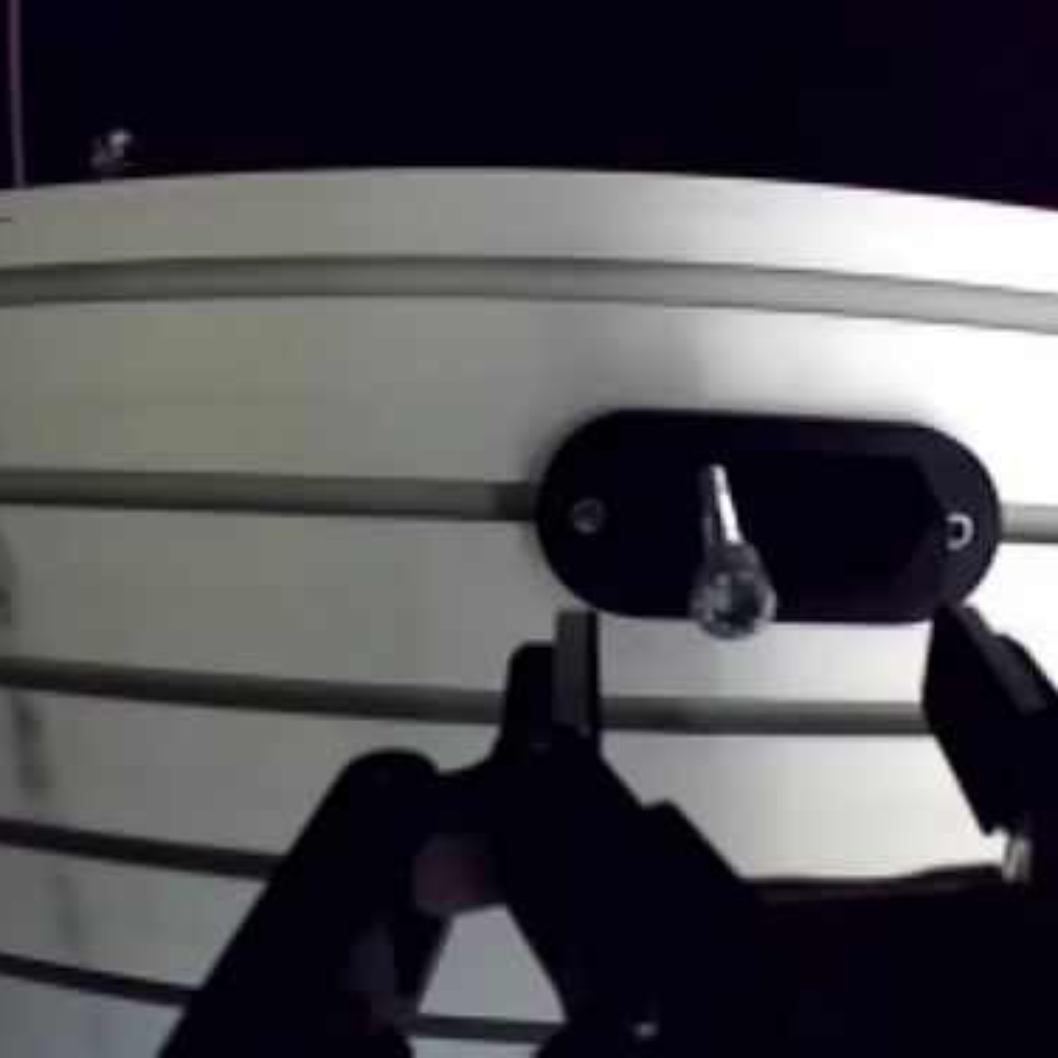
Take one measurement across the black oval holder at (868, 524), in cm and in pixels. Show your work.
Actual size ≈ 10.5 cm
Edge pixels: (532, 517), (1002, 536)
Size in pixels = √((1002 − 532)² + (536 − 517)²) = 470 px
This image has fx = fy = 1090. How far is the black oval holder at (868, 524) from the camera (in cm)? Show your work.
Depth = focal length × actual size / size in pixels = 1090 × 10.5 / 470 = 24.4 cm
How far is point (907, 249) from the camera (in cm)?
22.6
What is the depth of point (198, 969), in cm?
27.6
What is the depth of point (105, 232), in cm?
22.8
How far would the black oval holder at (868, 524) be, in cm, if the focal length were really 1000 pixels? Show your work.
Depth = focal length × actual size / size in pixels = 1000 × 10.5 / 470 = 22.3 cm
